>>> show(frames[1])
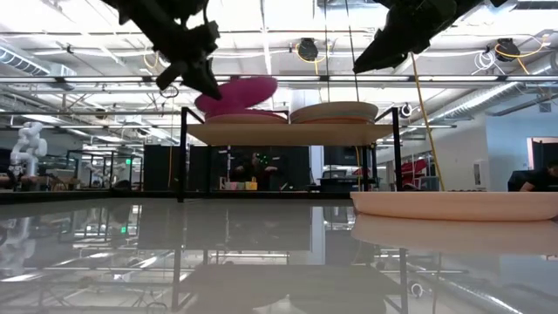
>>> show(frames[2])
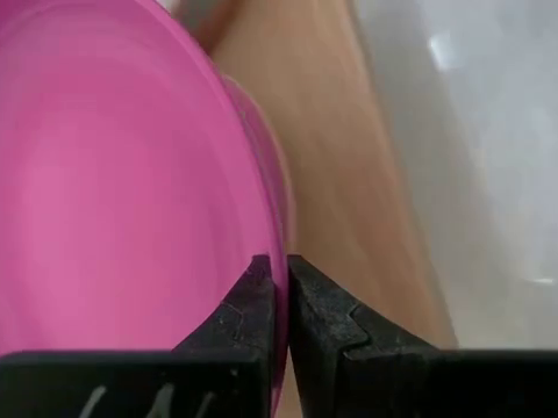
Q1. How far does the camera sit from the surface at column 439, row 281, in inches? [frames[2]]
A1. 10.9 in, roughly.

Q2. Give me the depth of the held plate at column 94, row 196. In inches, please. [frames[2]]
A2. Maybe 5.9 in.

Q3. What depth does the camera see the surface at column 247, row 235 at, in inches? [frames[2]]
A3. Estimated at 4.6 in.

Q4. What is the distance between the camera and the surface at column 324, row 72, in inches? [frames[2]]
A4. Estimated at 7.1 in.

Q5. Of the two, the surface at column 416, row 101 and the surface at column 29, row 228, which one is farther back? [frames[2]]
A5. I'd go with the surface at column 416, row 101.

